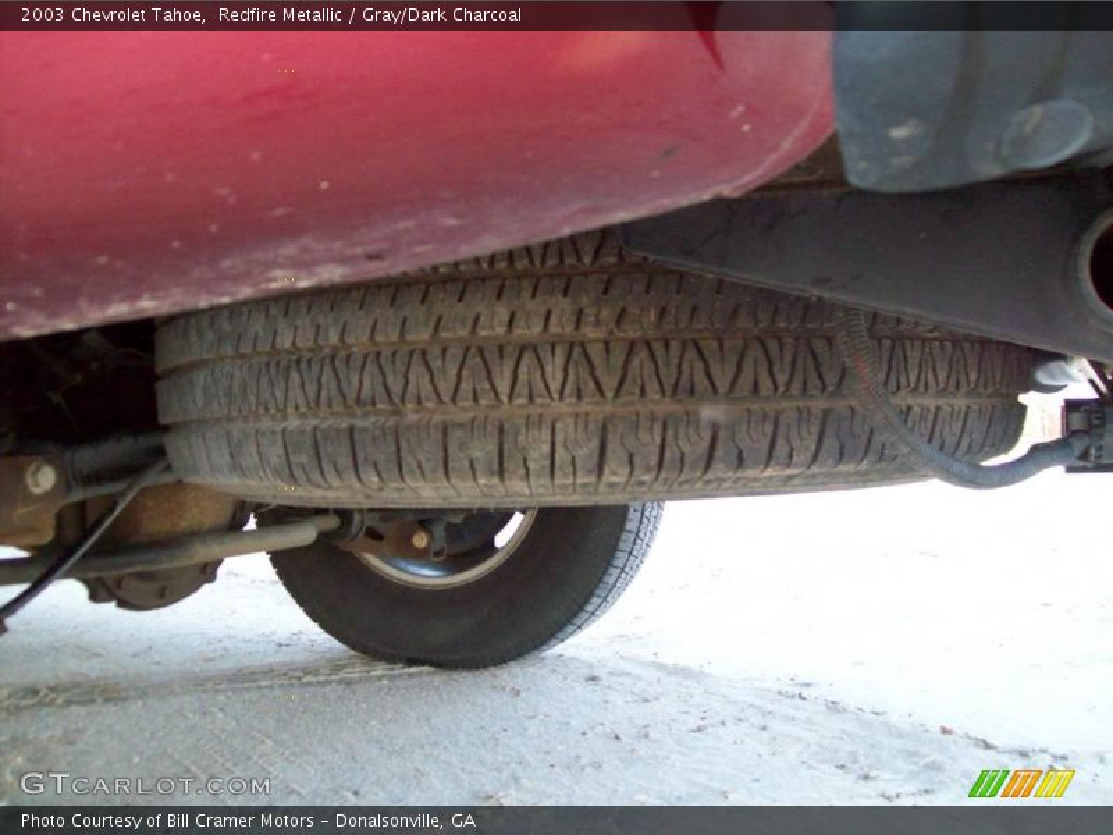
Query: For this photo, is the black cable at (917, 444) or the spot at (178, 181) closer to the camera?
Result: the spot at (178, 181)
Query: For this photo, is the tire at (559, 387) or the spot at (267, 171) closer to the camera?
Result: the spot at (267, 171)
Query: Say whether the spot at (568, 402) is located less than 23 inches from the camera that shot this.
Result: no
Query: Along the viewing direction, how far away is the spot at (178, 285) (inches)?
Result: 45.2 inches
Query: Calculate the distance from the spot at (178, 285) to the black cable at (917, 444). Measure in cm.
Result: 61.4 centimeters
